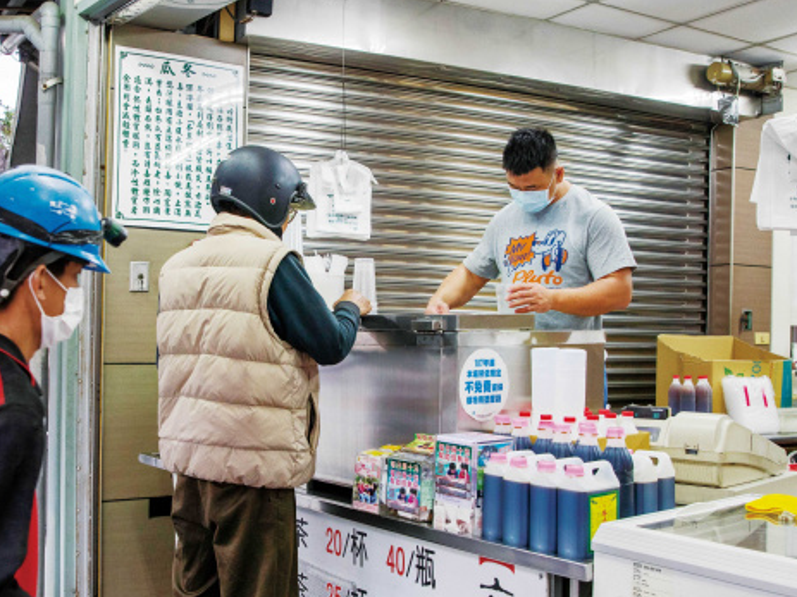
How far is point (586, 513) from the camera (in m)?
2.152
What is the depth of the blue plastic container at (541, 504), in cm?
222.7
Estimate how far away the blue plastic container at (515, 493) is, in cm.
229.5
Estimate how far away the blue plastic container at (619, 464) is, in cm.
230.7
